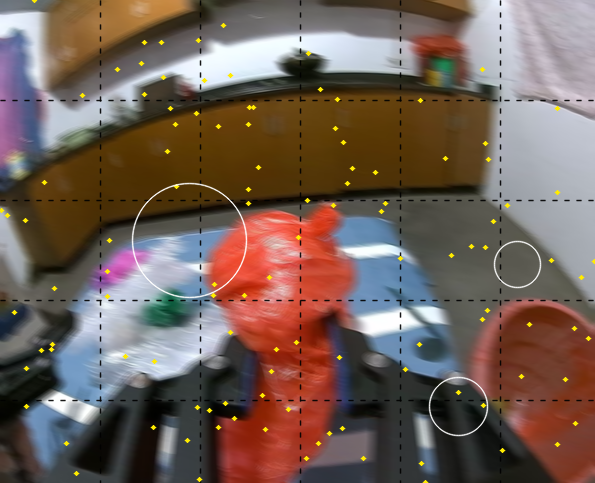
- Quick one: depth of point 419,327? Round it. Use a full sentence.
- In camera coordinates, point 419,327 has a depth of 10 in.
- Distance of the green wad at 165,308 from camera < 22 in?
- Yep
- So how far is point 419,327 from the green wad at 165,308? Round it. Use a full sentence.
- The estimated distance from the green wad at 165,308 to point 419,327 is 11 in.
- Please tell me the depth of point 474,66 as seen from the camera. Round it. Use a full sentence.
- The depth of point 474,66 is 50 in.
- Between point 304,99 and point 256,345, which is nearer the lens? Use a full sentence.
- When point 256,345 and point 304,99 are compared by distance to the camera, the closer is point 256,345.
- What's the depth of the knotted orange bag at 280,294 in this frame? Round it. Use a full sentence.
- The knotted orange bag at 280,294 is at a depth of 4 in.
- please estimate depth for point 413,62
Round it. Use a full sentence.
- The range from the camera to point 413,62 is 62 in.
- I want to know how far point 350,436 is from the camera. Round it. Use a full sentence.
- The distance between the camera and point 350,436 comes out to 6 in.
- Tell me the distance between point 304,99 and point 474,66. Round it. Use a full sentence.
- Measured point to point, point 304,99 and point 474,66 are 56 in apart.
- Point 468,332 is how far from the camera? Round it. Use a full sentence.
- In this image, the depth of point 468,332 is roughly 29 in.
